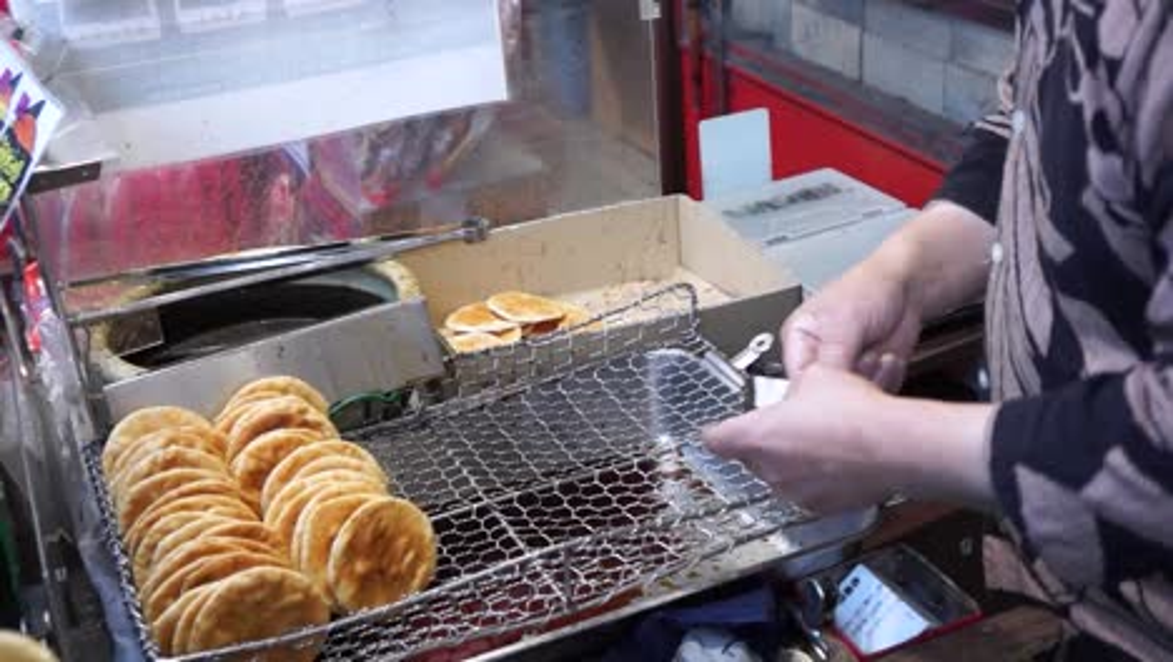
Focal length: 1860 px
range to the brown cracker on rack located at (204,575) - 1.23 metres.
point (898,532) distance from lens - 1.33 metres.
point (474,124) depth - 1.73 metres.
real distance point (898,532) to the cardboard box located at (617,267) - 0.54 metres.
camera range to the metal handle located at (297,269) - 1.59 metres.
